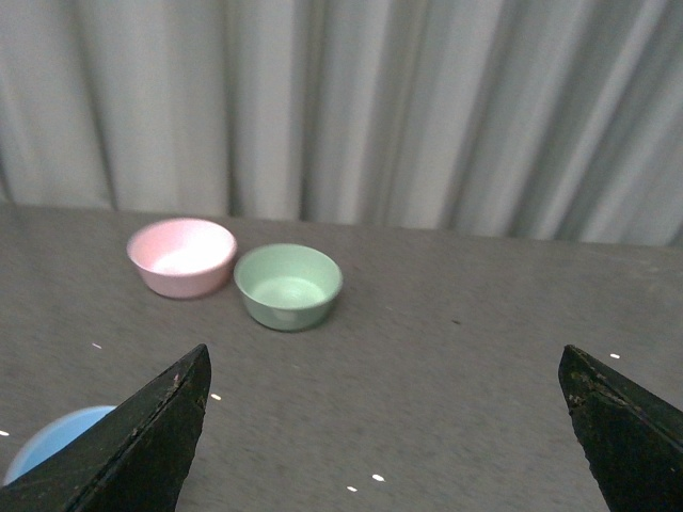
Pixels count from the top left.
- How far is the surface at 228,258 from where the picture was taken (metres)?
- approximately 0.511 metres
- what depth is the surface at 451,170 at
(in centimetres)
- approximately 66.8 centimetres
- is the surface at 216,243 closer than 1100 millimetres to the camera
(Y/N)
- Y
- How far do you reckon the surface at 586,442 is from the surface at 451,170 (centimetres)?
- approximately 61.8 centimetres
